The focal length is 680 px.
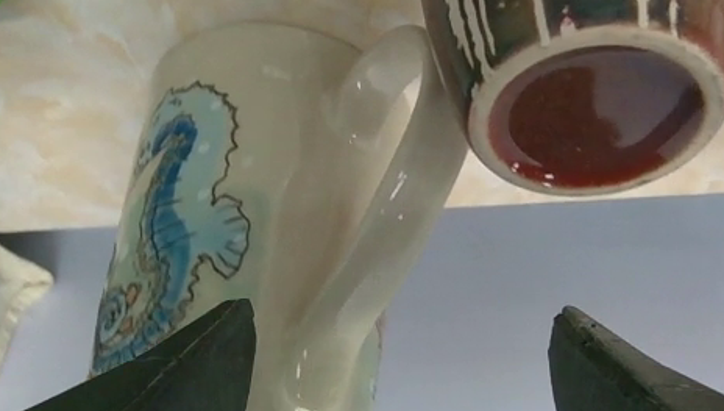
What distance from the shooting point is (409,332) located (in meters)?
0.32

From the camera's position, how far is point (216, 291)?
0.17 metres

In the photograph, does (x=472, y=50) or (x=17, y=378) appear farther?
(x=17, y=378)

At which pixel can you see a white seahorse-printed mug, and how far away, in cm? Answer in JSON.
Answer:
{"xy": [223, 253], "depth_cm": 17.0}

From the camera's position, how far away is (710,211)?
0.909ft

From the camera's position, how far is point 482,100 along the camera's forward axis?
0.353 ft

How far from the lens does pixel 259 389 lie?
0.517 ft

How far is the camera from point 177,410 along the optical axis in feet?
0.33

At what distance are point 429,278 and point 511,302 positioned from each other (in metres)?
0.04

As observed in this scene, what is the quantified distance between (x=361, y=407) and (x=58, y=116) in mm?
164

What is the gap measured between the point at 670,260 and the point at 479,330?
0.09 meters

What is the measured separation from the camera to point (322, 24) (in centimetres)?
21.0

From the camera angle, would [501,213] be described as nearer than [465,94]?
No

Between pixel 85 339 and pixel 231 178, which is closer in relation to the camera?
pixel 231 178

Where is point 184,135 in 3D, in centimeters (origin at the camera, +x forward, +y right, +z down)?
(19.4, -5.0, -2.0)

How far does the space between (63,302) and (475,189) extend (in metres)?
0.25

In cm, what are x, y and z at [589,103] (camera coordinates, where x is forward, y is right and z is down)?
(10.6, 3.6, -1.6)

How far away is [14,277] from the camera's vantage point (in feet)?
1.22
